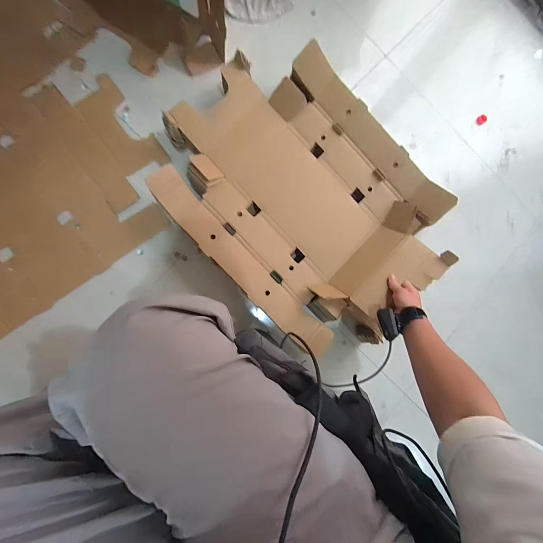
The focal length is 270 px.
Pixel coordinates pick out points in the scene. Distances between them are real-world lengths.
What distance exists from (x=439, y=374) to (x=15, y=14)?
141.9 centimetres

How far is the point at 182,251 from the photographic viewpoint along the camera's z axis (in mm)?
781

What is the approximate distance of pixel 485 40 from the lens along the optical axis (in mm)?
1164

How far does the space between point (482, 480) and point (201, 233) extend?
25.35 inches

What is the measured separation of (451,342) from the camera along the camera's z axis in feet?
5.48

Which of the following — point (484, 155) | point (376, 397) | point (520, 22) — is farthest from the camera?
point (520, 22)

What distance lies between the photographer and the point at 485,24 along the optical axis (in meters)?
1.20

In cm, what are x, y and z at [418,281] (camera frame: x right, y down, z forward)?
(41.1, 2.9, 76.1)

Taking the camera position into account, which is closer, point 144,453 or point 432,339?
point 144,453

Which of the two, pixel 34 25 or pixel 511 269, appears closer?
pixel 34 25

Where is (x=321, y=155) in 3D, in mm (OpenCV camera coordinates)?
(146, -338, 797)

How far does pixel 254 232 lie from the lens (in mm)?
730

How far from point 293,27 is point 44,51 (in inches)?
31.96

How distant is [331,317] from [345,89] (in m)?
0.63

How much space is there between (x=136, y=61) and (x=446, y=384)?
1136 mm

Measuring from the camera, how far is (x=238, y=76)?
2.493ft

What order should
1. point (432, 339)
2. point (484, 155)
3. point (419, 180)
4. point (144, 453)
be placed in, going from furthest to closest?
point (484, 155) > point (419, 180) > point (432, 339) > point (144, 453)

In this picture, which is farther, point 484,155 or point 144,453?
point 484,155

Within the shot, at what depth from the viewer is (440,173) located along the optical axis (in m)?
1.06

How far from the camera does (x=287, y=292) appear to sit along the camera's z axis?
72.6cm

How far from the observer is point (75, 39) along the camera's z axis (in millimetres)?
837

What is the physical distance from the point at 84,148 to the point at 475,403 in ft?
3.56

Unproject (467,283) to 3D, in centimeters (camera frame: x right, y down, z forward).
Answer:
(98.7, 6.3, 136.9)
